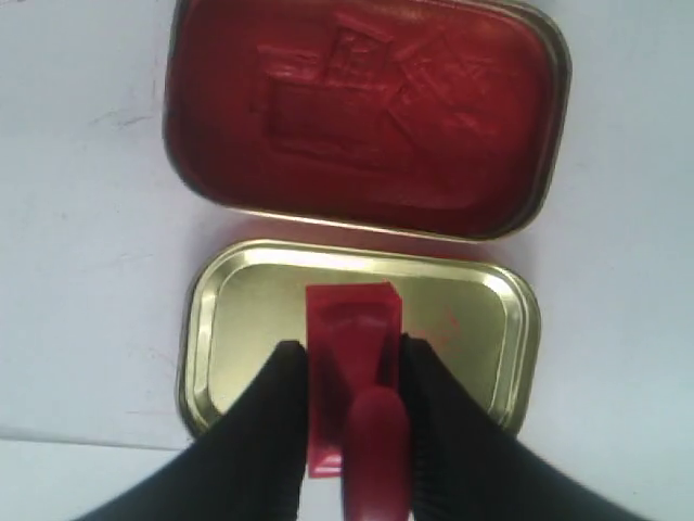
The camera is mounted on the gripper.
Point [136, 151] lies at roughly 19.8 cm from the camera.
Point [498, 104] and point [295, 406] sit about 14.9 cm from each other.
For point [498, 104] versus point [295, 406], closer to the camera is point [295, 406].
Point [447, 178] appears at a camera distance of 20.1 cm.
A straight line from point [136, 151] to point [107, 300] would be 5.7 cm long.
Point [107, 300] has a depth from the camera of 20.4 cm.
The camera is separated from point [86, 302] by 20.3 cm.
